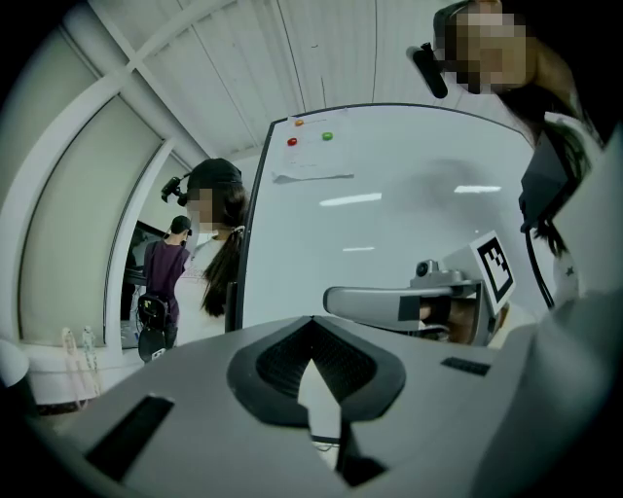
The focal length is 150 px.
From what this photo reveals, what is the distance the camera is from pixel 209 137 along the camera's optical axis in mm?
1323

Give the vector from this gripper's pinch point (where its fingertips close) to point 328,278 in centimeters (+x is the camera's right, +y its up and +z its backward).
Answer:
(2.0, -0.1, -14.0)

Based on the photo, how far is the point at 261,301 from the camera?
0.879ft

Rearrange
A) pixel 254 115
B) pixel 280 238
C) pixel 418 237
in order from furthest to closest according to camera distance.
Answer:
1. pixel 254 115
2. pixel 280 238
3. pixel 418 237

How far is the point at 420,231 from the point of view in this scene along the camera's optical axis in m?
0.232

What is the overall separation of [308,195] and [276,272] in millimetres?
176

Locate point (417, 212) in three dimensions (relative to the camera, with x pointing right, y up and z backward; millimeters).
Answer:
(199, 66, -241)

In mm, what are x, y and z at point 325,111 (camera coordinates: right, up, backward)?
(45, 462, -392)

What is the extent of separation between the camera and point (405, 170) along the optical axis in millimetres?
268

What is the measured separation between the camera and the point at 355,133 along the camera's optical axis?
33.0 centimetres

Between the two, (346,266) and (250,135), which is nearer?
(346,266)

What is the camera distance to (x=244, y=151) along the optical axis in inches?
63.89

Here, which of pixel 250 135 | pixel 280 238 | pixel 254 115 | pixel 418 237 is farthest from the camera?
pixel 250 135

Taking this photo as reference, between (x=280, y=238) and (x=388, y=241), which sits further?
(x=280, y=238)

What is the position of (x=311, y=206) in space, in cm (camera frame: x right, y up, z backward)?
(0.0, 8.4, -29.7)

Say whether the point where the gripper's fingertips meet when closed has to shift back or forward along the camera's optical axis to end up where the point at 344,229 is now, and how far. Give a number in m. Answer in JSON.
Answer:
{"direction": "forward", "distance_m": 0.157}

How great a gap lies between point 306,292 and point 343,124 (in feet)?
1.528

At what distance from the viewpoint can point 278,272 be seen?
10.82 inches

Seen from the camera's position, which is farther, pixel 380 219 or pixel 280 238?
pixel 280 238

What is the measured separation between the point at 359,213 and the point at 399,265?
118 millimetres

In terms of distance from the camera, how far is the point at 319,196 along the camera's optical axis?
299 millimetres

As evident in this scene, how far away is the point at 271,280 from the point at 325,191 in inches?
8.47

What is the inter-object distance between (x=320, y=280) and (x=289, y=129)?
474 millimetres

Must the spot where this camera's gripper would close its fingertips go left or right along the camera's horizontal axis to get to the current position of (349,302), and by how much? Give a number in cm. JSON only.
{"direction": "right", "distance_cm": 2.1}

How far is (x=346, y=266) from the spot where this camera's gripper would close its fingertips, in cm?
14.8

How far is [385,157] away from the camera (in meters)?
0.288

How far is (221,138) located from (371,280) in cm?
216.3
